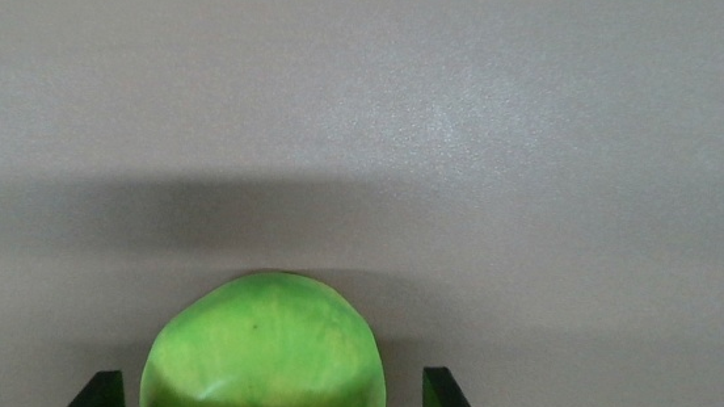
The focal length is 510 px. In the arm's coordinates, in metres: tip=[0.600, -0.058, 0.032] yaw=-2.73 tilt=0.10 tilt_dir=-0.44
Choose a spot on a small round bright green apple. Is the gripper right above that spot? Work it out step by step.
Small round bright green apple: at (265, 393)
Going straight down, the gripper lands at: (274, 378)
Gap right in the picture ≈ 0.001 m
Gap up in the picture ≈ 0.006 m (as if seen from straight overhead; perspective puts the point's pixel below the landing spot)
Picture right, in the arm's axes = (cos(yaw), sin(yaw)) = (cos(-2.73), sin(-2.73)) = (-0.916, -0.400)
Picture up, in the arm's axes = (-sin(yaw), cos(yaw)) = (0.400, -0.916)
Move = gap right · picture right + gap up · picture up = 0.001 · (-0.916, -0.400) + 0.006 · (0.400, -0.916) = (0.001, -0.006) m
New position = tip + move = (0.600, -0.058) + (0.001, -0.006) = (0.601, -0.064) m
Distance to move = √(0.001² + (-0.006)²) = 0.006 m
Lined up (within 0.02 m)? 0.006 < 0.02, so yes
